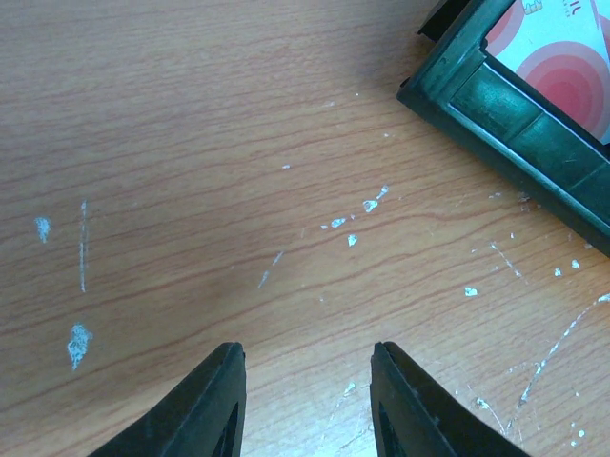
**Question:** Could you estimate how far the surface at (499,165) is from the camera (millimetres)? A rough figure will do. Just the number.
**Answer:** 140

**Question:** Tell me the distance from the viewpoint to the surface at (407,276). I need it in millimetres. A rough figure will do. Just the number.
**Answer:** 153

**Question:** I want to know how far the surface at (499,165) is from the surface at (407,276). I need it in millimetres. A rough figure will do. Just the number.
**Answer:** 55

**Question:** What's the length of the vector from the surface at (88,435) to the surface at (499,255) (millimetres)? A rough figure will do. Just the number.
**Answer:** 173

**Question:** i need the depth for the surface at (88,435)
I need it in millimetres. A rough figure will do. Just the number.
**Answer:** 114

